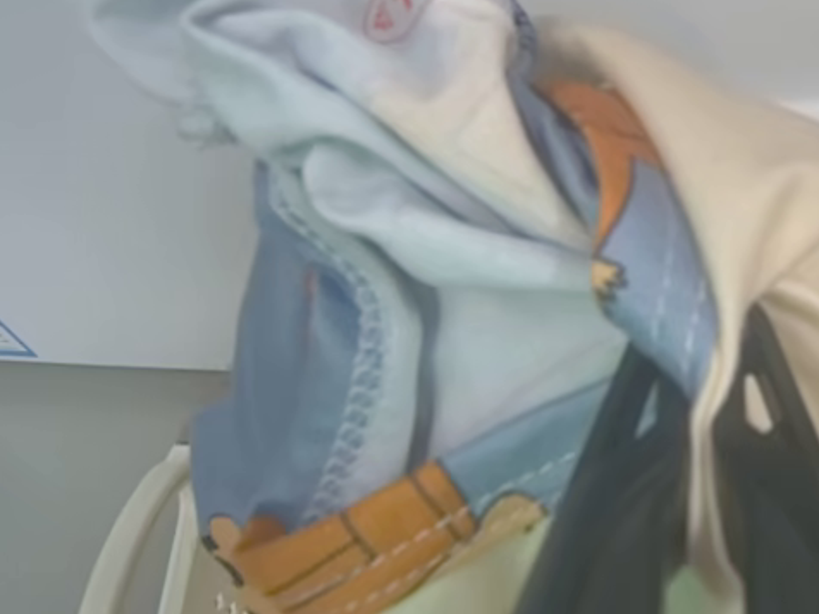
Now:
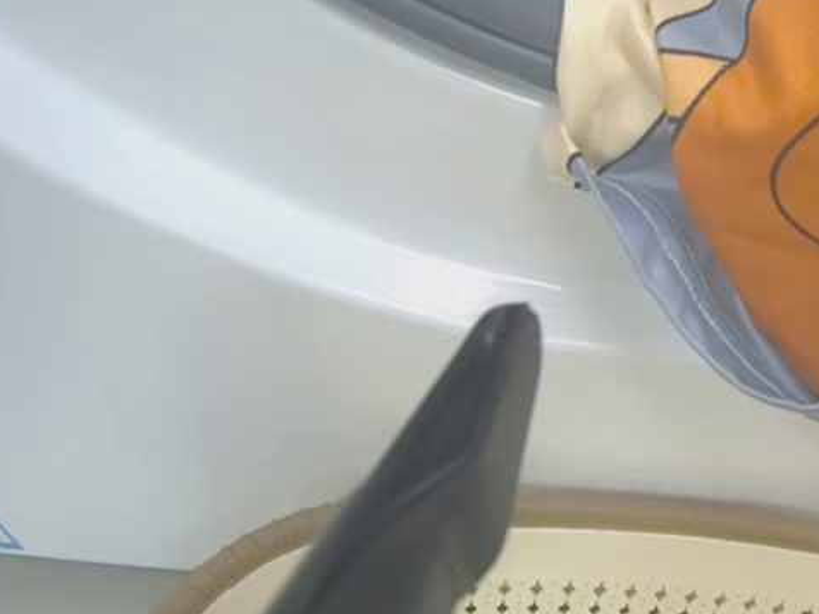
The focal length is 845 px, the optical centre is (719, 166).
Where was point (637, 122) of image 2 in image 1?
moved
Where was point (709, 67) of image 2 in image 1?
moved
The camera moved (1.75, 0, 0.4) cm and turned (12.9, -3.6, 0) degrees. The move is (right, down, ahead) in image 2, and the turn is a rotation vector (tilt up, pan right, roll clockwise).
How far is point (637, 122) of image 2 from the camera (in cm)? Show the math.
Match in image 1: it moved, so can't triangulate
Depth ≈ 20.8 cm
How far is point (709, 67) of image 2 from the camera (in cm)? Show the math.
Match in image 1: it moved, so can't triangulate
Depth ≈ 19.3 cm
